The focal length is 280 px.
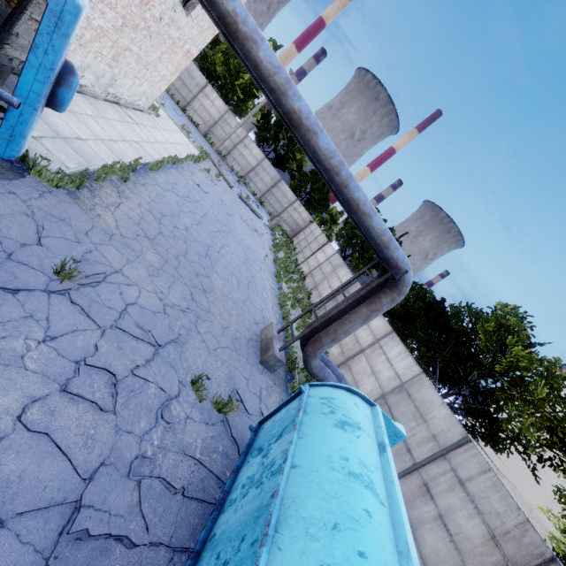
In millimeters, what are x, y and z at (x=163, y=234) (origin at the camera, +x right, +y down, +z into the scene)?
(-3761, -1513, 8883)

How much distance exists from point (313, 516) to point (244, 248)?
13.8 metres

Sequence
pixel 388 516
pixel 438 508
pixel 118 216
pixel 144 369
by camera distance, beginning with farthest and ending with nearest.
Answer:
pixel 438 508
pixel 118 216
pixel 144 369
pixel 388 516

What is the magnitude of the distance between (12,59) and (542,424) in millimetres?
21403

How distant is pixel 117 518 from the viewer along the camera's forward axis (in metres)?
3.37

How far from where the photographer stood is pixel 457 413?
12.3 meters

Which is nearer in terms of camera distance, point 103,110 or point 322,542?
point 322,542

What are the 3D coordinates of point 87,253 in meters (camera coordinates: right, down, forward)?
(-3.97, -0.60, 5.74)

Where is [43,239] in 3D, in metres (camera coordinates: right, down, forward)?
(-4.25, -0.78, 5.03)

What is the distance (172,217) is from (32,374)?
7575 millimetres

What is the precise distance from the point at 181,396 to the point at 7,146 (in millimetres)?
5164

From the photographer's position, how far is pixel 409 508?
8508 mm

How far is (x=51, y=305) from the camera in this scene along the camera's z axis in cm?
443

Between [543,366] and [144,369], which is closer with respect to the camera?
[144,369]

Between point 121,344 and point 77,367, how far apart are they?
89cm

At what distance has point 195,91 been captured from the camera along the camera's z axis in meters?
28.2

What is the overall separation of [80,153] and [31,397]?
280 inches

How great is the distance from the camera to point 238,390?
687cm

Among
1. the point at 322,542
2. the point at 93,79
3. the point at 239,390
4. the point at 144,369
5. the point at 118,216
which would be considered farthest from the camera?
the point at 93,79

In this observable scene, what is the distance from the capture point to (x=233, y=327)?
29.2 feet

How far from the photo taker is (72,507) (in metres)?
3.17

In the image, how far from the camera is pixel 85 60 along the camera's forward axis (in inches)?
376

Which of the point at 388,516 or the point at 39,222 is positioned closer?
the point at 388,516
